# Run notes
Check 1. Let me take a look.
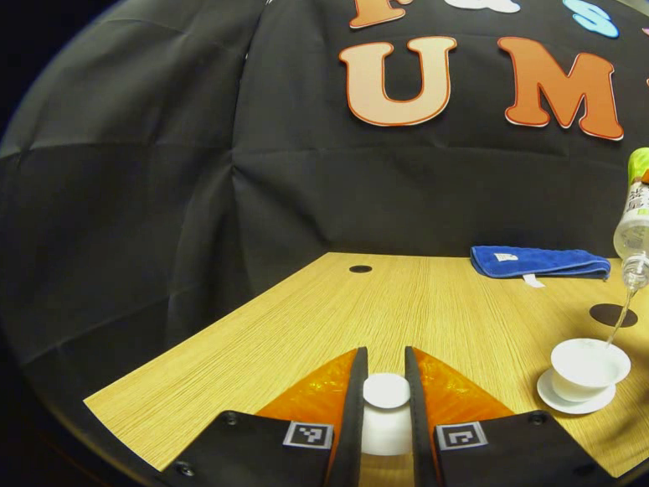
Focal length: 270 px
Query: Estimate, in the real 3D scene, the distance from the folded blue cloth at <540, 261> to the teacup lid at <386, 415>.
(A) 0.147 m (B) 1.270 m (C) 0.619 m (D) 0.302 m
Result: C
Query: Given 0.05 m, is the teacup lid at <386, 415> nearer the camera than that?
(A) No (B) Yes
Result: A
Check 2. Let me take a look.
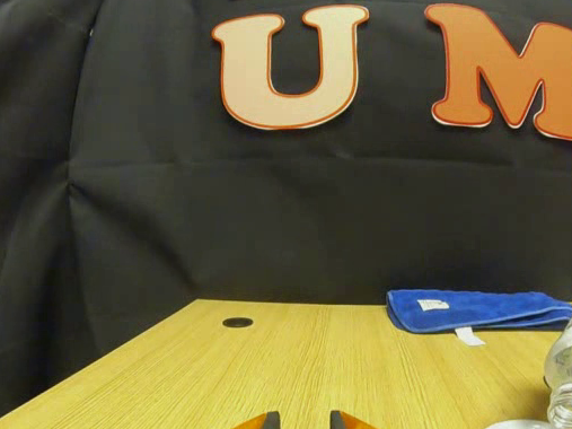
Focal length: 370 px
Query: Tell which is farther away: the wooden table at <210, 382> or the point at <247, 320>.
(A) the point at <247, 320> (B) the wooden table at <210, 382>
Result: A
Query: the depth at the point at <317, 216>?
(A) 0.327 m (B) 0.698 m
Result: B
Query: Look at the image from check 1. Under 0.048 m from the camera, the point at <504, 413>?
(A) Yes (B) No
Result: B
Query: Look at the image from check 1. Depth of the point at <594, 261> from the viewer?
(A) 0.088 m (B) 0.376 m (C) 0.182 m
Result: B
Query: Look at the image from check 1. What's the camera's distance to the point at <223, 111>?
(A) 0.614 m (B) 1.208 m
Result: A
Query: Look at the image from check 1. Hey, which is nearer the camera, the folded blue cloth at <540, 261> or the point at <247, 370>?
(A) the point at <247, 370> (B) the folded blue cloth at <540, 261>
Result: A
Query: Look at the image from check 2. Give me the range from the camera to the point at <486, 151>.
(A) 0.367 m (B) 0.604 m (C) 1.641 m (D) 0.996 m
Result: B
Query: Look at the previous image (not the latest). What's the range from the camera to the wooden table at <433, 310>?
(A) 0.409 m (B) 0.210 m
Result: A
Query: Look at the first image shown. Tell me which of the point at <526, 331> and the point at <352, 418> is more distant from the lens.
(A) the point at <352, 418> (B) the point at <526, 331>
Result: B
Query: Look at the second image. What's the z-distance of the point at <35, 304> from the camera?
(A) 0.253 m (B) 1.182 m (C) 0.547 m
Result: C
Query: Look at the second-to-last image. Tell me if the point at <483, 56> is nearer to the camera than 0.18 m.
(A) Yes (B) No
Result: B
